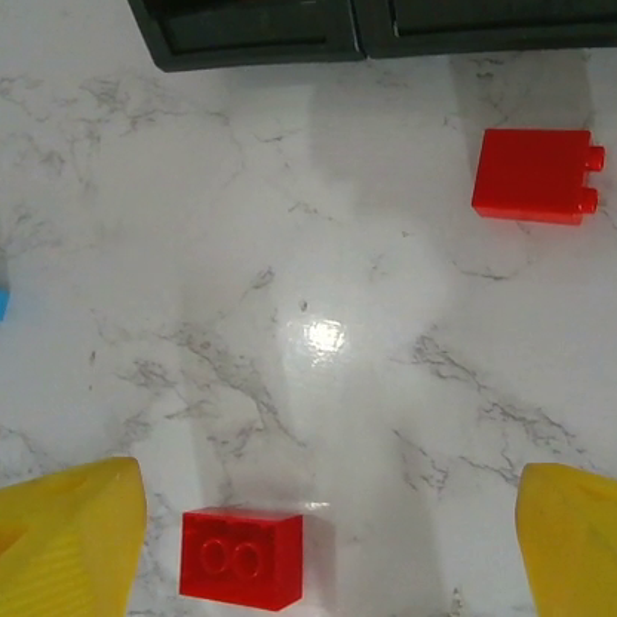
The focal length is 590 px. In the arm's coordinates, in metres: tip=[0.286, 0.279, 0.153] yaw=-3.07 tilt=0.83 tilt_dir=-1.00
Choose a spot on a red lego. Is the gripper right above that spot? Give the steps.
Red lego: at (533, 171)
Where the gripper would land: (511, 459)
Error right in the picture ≈ 0.020 m
Error up in the picture ≈ 0.101 m
Picture right, in the arm's axes = (cos(yaw), sin(yaw)) = (cos(-3.07), sin(-3.07)) = (-0.997, -0.072)
Picture up, in the arm's axes = (-sin(yaw), cos(yaw)) = (0.072, -0.997)
Move = error right * picture right + error up * picture up = 0.020 * (-0.997, -0.072) + 0.101 * (0.072, -0.997) = (-0.013, -0.102) m
New position = tip + move = (0.286, 0.279) + (-0.013, -0.102) = (0.273, 0.177) m
Length of the move = sqrt((-0.013)^2 + (-0.102)^2) = 0.103 m
Lined up (within 0.02 m)? 0.103 >= 0.02, so no
